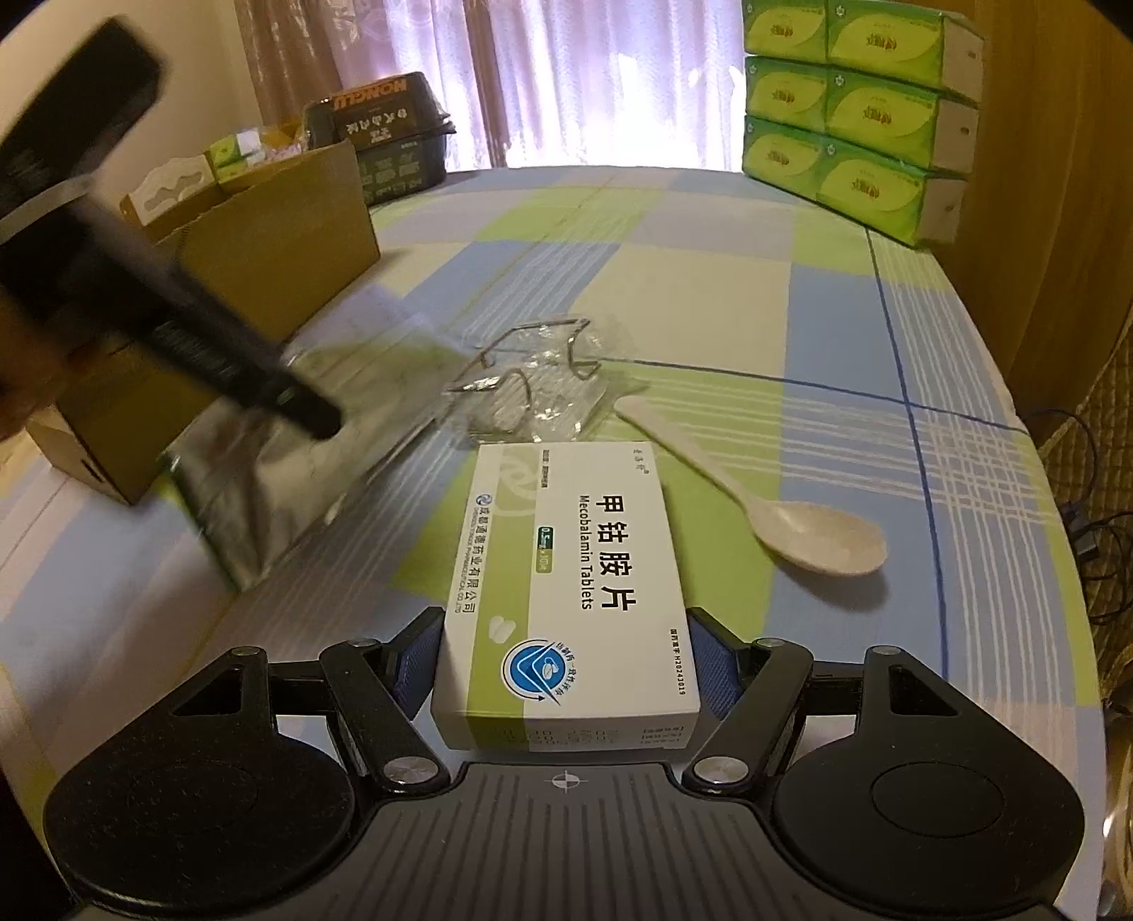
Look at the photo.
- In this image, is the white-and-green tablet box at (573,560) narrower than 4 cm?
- no
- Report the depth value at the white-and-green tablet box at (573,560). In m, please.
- approx. 0.139 m
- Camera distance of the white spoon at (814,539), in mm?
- approx. 184 mm
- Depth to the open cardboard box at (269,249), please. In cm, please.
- approx. 33.3 cm
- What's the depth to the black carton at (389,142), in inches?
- approx. 21.6 in
